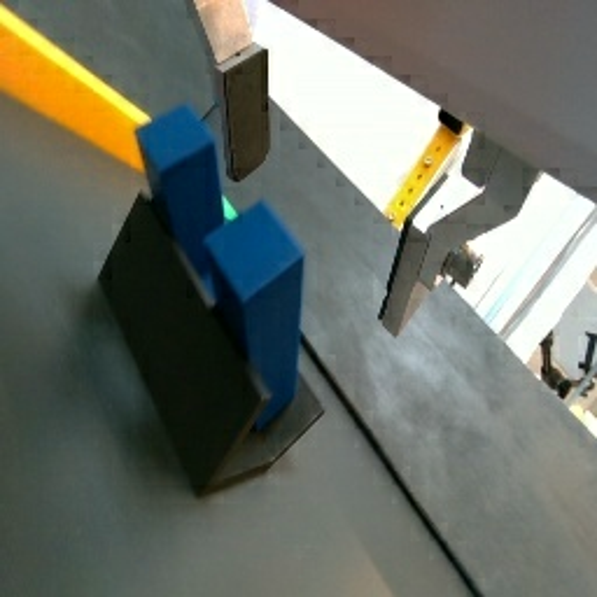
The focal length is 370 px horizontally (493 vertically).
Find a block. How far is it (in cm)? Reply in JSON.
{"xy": [255, 264], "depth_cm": 14.4}
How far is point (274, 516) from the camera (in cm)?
19.2
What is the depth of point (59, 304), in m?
0.178
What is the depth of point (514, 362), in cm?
41.5
